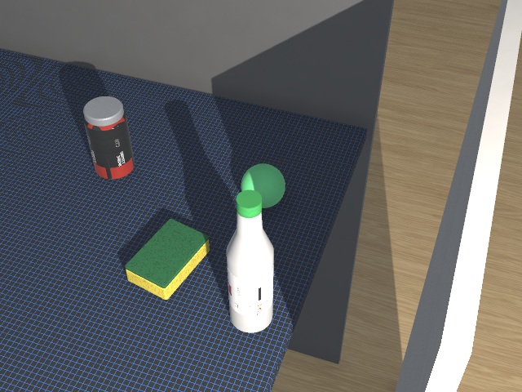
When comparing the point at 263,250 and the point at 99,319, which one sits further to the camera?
the point at 99,319

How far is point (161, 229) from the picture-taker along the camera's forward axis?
1.028 metres

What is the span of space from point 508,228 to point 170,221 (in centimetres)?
147.0

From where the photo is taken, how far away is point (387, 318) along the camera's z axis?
193.5cm

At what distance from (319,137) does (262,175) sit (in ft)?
0.699

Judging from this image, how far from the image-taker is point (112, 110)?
1.076m

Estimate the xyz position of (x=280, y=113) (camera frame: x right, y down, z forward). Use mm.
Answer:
(36, -155, 1281)

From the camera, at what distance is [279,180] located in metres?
1.068

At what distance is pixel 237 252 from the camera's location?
0.836 metres

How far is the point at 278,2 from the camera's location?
1145 millimetres

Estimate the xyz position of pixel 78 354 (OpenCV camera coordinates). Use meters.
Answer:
(-0.244, 0.212, 0.915)

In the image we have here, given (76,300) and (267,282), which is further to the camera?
(76,300)

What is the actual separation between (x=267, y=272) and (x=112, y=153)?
15.28 inches

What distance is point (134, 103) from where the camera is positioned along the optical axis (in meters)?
1.303

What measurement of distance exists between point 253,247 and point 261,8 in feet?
1.667

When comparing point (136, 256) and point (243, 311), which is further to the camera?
point (136, 256)

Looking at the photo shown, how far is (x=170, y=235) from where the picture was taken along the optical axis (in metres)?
1.020
